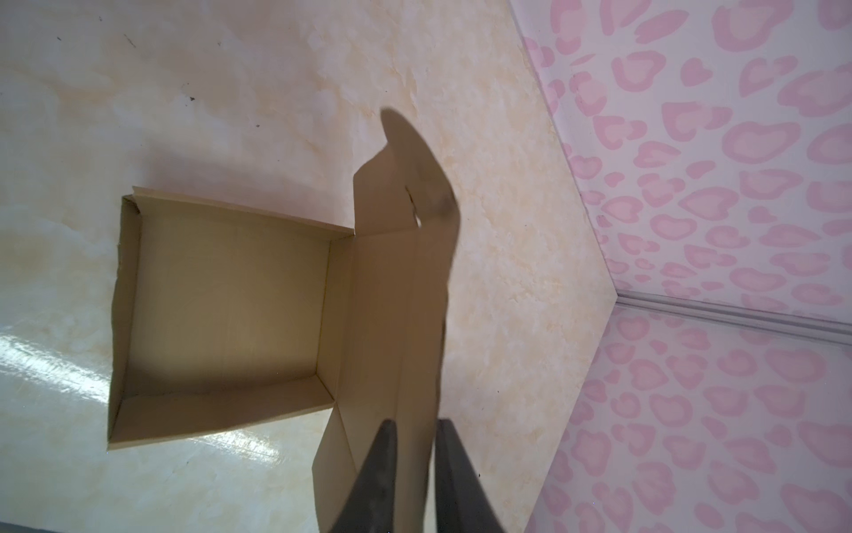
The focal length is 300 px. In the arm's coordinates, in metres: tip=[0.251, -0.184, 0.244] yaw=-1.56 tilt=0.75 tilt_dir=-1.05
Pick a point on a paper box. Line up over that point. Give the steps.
Paper box: pixel (220, 323)
Going straight down, the gripper lands at: (416, 434)
Error right in the image: about -0.030 m
Error up in the image: about -0.014 m (measured in the arm's xy plane; from this camera angle, the point appears above the landing spot)
Image right, in the arm's axes = (cos(yaw), sin(yaw)) = (cos(-1.56), sin(-1.56)) = (0.011, -1.000)
Image up, in the arm's axes = (-sin(yaw), cos(yaw)) = (1.000, 0.011)
Move = error right * image right + error up * image up = -0.030 * (0.011, -1.000) + (-0.014) * (1.000, 0.011) = (-0.014, 0.030) m
Target = tip + move = (0.251, -0.184) + (-0.014, 0.030) = (0.237, -0.154) m
Distance to move = sqrt((-0.014)^2 + 0.030^2) = 0.033 m
Lined up before the move (within 0.02 m)? 0.033 >= 0.02, so no
